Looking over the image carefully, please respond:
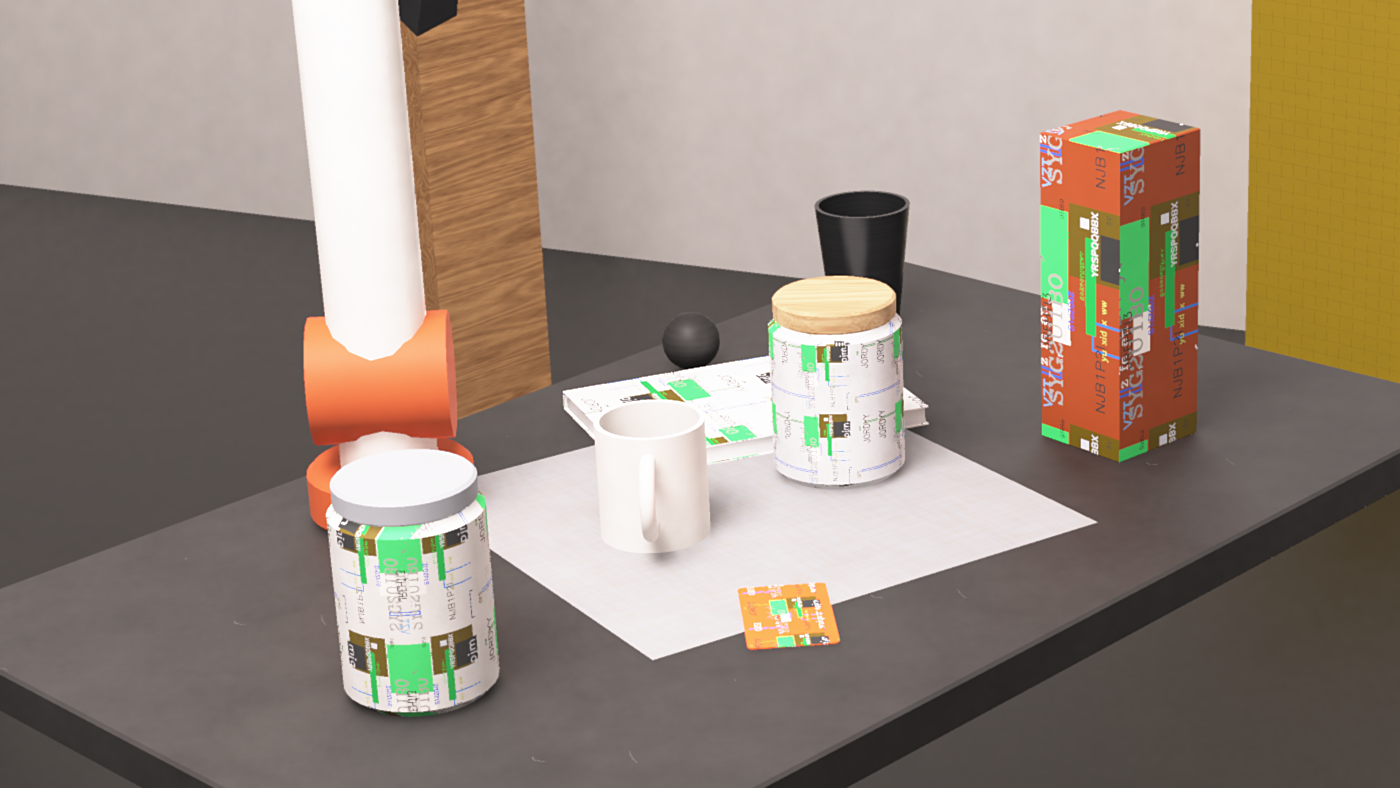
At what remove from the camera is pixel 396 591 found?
1566mm

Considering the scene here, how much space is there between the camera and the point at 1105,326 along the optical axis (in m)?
1.88

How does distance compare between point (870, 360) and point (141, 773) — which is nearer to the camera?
point (141, 773)

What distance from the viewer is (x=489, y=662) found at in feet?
5.29

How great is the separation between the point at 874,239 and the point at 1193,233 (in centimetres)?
30.4

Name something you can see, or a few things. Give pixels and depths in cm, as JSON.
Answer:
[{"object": "ball", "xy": [691, 340], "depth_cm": 208.7}]

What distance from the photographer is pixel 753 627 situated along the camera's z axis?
1.69m

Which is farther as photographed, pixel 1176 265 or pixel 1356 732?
pixel 1356 732

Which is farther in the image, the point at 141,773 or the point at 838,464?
the point at 838,464

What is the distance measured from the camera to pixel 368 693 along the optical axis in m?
1.60

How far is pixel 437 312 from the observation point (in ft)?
6.05

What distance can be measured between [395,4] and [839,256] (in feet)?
1.64

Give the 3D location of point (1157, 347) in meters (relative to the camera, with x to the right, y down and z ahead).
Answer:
(0.304, -0.031, 1.896)

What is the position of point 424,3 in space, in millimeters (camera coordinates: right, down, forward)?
(-214, -304, 2219)

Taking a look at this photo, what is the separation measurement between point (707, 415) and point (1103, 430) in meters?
0.28

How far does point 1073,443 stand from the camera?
6.335ft

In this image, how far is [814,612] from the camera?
170.0 centimetres

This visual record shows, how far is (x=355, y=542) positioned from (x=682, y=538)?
0.967 feet
